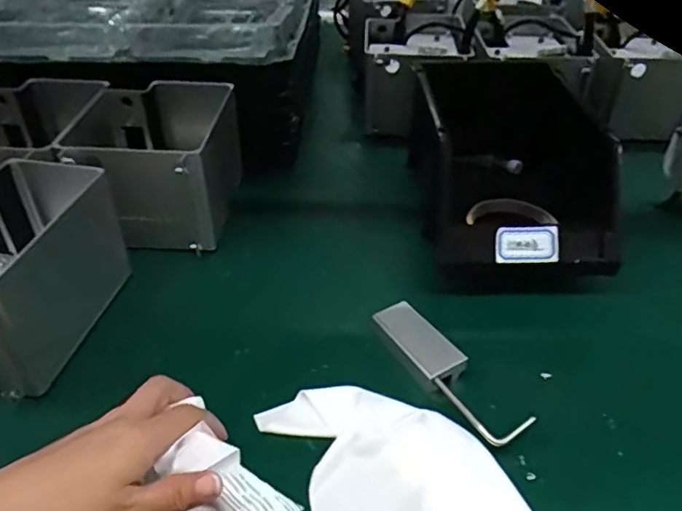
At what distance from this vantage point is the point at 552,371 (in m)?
0.45

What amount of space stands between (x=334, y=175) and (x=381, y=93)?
0.14m

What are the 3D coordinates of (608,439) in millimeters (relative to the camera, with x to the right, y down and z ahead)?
(186, 128, 408)

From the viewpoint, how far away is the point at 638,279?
1.749ft

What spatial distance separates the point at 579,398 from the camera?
43.1cm

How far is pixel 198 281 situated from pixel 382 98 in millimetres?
324

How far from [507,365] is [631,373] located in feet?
0.31

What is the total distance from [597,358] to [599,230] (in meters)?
0.11

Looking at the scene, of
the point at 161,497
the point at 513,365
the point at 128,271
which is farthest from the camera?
the point at 128,271

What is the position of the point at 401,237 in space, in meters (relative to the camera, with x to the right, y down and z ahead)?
(0.064, -0.019, 0.620)

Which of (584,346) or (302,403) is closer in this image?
(302,403)

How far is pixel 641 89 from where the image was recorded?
2.252ft

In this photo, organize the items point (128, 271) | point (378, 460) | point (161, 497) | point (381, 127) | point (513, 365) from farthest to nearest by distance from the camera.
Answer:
1. point (381, 127)
2. point (128, 271)
3. point (513, 365)
4. point (378, 460)
5. point (161, 497)

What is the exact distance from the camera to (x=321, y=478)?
37.8 cm

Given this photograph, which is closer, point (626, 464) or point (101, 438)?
point (101, 438)

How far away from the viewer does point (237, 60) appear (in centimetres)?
61.5

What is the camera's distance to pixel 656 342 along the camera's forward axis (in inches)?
18.79

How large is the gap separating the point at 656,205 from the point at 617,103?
0.463ft

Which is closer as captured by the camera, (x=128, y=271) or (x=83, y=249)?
(x=83, y=249)

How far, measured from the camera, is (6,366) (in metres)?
0.41

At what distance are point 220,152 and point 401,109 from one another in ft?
0.94

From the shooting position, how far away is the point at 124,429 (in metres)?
0.33

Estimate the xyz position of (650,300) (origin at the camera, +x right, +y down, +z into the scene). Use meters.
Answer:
(0.272, 0.039, 0.515)
